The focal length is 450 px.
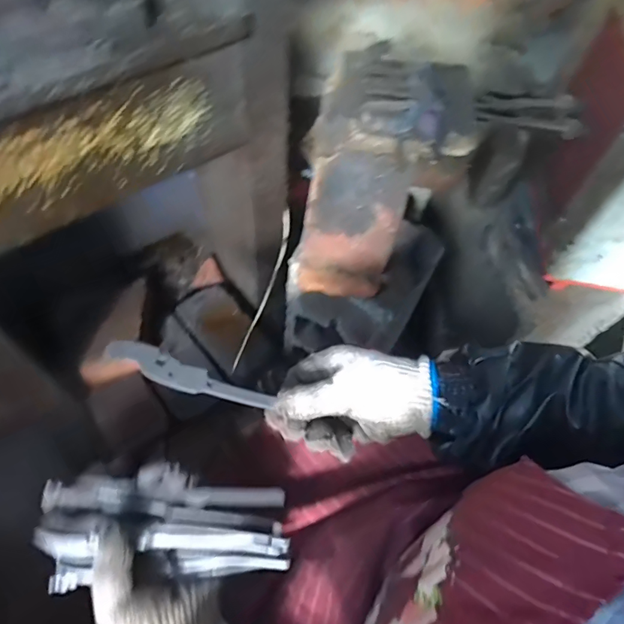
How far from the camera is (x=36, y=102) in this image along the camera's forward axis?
0.416 m

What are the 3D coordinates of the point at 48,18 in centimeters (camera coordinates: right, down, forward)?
(-23.9, -26.7, 41.3)

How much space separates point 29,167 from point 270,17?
315 millimetres

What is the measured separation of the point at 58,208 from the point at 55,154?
0.219 feet

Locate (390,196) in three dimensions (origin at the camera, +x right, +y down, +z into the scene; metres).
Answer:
(0.109, -0.161, 0.635)

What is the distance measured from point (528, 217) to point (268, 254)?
0.463m

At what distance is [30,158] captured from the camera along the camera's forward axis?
47.5 centimetres

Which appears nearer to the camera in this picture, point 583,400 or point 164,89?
point 583,400

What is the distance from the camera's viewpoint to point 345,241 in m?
0.554

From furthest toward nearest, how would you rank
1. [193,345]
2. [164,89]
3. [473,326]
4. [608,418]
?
[193,345] > [473,326] > [164,89] > [608,418]

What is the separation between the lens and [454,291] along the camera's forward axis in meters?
0.842

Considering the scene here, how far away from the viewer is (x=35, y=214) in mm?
507

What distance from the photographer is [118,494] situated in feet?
1.173

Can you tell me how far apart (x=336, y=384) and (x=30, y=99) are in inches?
14.80

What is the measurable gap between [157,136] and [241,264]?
0.469 m

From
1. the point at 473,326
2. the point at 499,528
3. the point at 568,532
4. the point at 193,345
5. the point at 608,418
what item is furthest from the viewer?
the point at 193,345

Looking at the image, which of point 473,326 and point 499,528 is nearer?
point 499,528

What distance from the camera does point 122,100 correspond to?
19.29 inches

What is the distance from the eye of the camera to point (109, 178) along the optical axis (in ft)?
1.799

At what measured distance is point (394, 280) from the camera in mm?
622

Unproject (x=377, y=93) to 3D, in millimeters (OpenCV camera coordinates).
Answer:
(89, -296, 615)

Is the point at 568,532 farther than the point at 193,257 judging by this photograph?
No

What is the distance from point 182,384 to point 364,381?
14.7 cm
